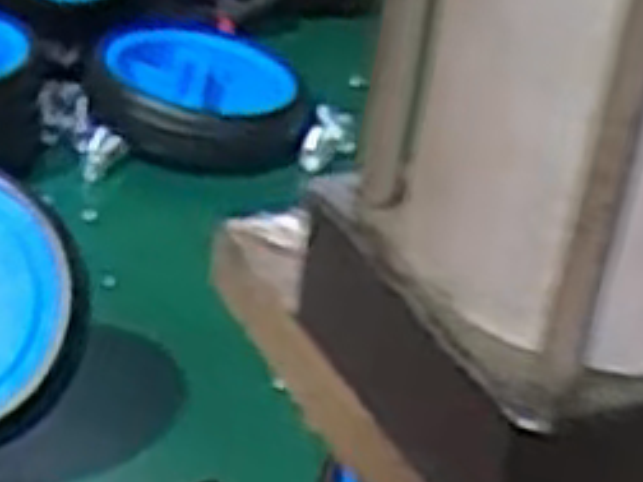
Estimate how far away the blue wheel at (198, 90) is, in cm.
103.9
